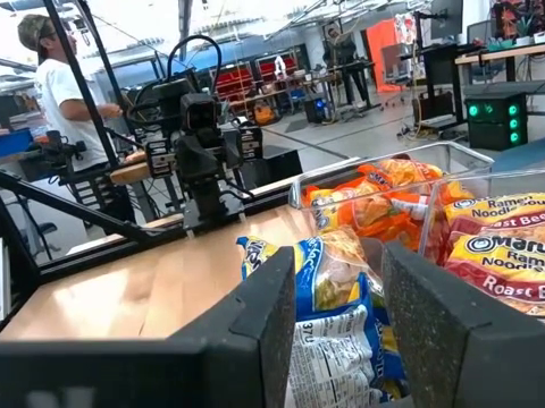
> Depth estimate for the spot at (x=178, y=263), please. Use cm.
66.6 centimetres
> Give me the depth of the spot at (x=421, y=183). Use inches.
17.9 inches
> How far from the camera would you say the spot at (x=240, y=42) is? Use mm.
5380 millimetres
